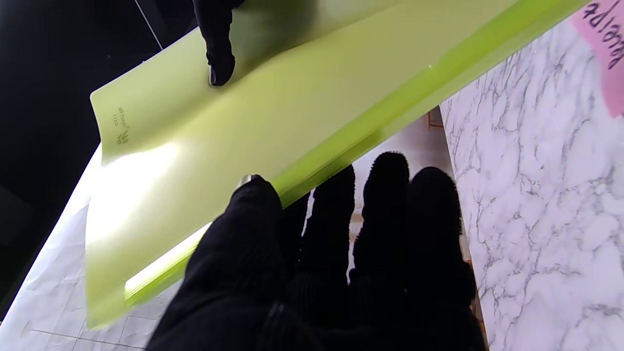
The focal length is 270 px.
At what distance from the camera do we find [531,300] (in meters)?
0.295

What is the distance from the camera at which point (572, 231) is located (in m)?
0.241

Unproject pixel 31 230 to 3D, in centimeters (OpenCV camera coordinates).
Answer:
(-215.4, 34.2, 205.0)

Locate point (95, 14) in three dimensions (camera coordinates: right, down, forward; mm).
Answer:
(-2138, -1738, 2656)

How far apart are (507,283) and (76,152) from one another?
321.8 centimetres

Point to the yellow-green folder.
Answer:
(273, 122)

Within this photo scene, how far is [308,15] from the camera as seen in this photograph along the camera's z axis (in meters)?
0.221

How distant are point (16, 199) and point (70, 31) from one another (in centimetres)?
162.1

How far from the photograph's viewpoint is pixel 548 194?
0.274 m

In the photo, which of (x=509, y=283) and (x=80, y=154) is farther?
(x=80, y=154)

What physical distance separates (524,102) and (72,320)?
964 mm

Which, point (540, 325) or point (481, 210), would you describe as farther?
point (481, 210)

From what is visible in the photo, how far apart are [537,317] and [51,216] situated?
3.042 meters

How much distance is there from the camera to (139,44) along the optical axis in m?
3.013

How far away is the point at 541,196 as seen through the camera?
28.5cm

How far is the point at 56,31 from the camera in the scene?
2.347m

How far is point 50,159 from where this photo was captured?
2256 mm

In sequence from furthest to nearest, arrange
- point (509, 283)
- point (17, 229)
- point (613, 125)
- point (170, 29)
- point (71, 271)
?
1. point (170, 29)
2. point (17, 229)
3. point (71, 271)
4. point (509, 283)
5. point (613, 125)
